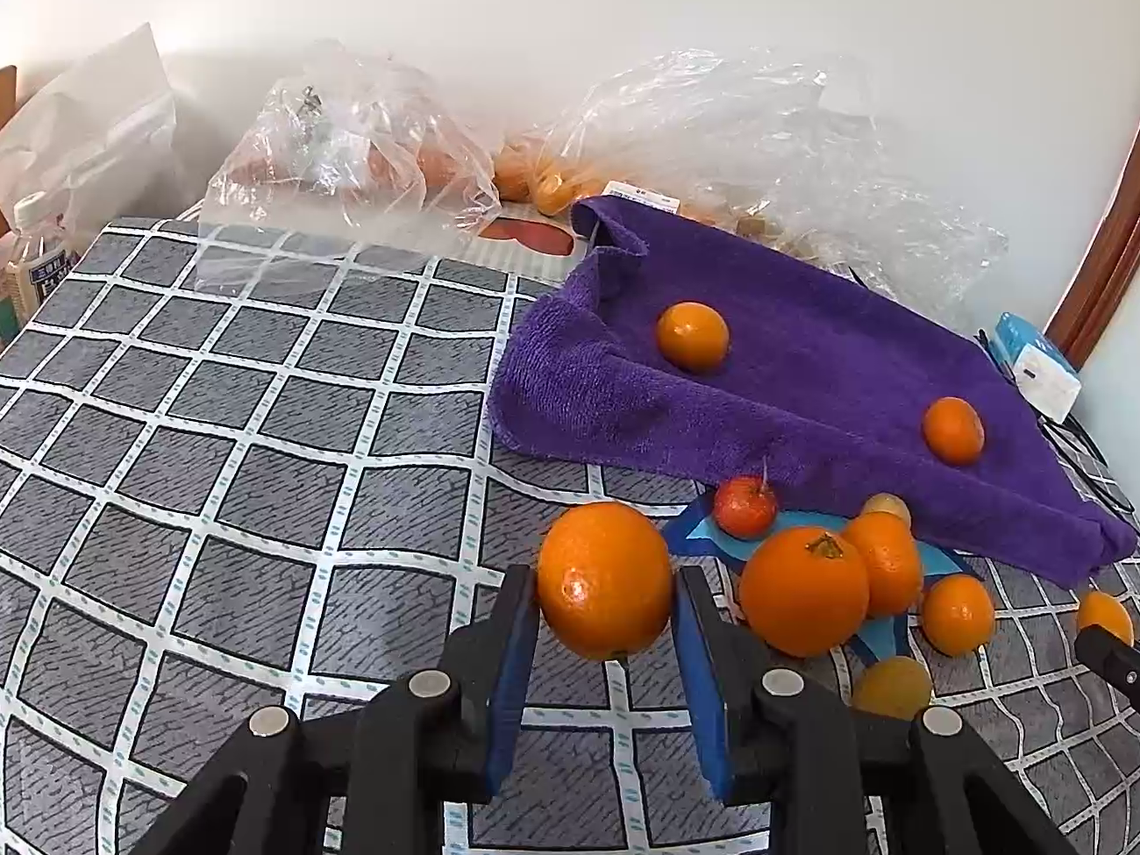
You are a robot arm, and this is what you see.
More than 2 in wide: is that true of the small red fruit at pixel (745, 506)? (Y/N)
N
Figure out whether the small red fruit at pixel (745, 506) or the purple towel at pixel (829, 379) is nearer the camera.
the small red fruit
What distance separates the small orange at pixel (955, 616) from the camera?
16 cm
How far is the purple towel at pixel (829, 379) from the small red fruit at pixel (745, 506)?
15 cm
